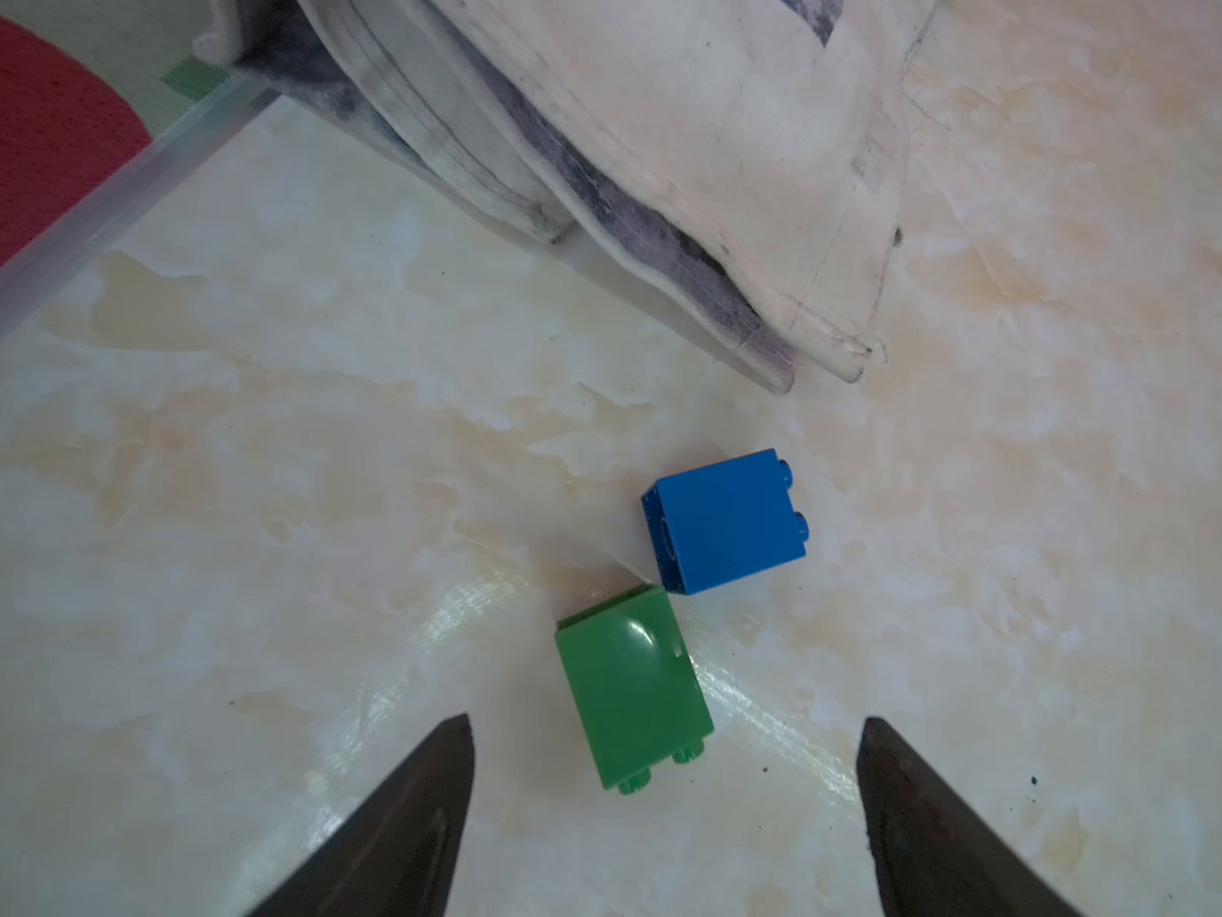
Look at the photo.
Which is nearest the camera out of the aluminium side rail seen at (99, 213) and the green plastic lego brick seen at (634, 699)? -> green plastic lego brick
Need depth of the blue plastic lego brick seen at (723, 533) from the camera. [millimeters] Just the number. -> 150
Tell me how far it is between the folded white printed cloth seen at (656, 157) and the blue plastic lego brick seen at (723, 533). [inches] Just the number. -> 4.1
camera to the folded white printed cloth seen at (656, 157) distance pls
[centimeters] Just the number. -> 15.0
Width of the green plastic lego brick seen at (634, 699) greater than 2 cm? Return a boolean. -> True
